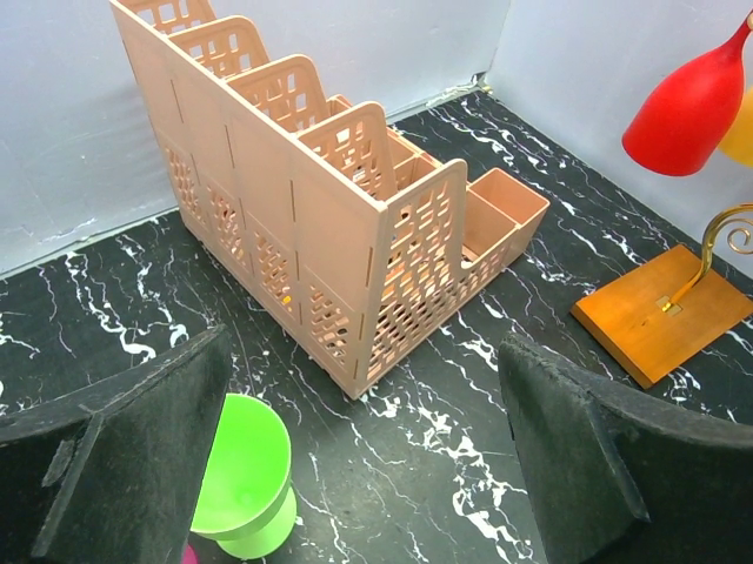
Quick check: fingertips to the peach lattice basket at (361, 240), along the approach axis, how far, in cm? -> That'd be 12.5 cm.
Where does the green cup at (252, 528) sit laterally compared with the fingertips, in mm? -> From here, 65 mm to the left.
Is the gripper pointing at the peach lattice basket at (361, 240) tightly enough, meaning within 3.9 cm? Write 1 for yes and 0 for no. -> 0
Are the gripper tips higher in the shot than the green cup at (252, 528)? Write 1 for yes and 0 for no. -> 1.
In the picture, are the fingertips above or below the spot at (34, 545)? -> The fingertips appear above the spot at (34, 545) in the picture.
